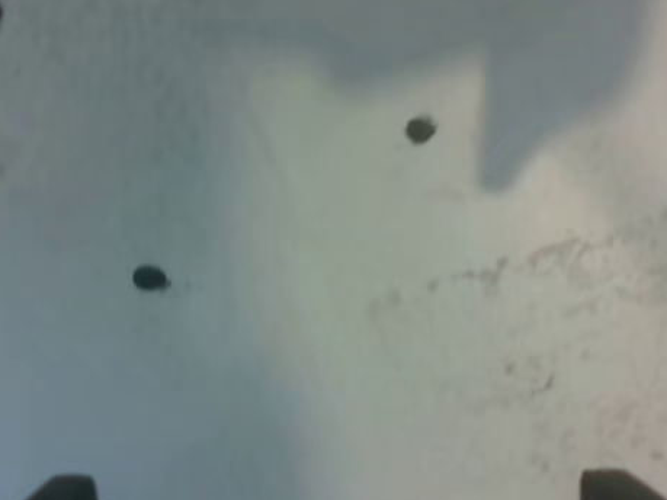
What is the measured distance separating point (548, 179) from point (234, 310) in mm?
71

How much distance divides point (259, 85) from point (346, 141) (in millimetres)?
20

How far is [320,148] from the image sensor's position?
17.2 centimetres

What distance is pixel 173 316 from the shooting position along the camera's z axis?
0.197 metres

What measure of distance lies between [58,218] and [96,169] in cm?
1.6

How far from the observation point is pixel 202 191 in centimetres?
18.0

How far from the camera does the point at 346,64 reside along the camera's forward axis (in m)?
0.164

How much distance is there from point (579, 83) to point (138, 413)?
0.414ft

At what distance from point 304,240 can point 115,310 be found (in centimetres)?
4.9

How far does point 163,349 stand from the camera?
0.202 metres

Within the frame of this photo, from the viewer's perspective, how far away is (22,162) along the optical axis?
0.185m

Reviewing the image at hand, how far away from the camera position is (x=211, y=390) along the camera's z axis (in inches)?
8.11

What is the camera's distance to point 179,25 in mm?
166

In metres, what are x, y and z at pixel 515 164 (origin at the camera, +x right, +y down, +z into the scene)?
(0.035, -0.016, 0.171)

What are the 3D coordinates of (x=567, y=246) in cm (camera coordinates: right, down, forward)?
(4.6, -0.1, 17.8)

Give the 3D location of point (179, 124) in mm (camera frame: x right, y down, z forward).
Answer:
(-30, -25, 174)

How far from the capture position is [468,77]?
16.4cm
